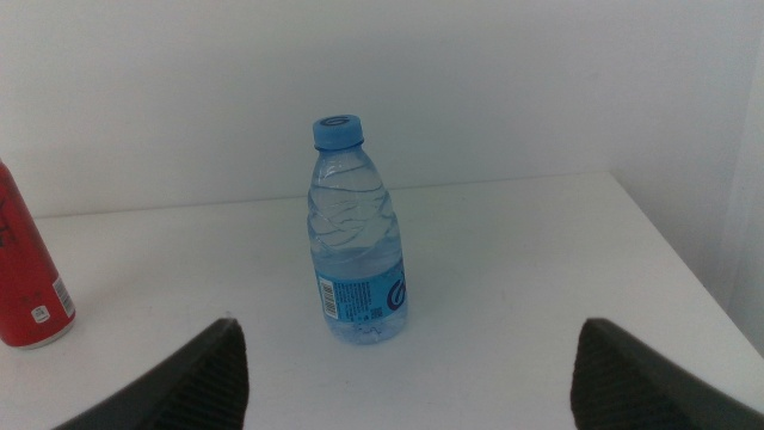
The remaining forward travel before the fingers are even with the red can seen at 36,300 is 27.6 centimetres.
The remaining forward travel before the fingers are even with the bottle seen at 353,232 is 22.9 centimetres.
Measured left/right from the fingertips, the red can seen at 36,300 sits 28.0 centimetres left.
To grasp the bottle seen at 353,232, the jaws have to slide left.
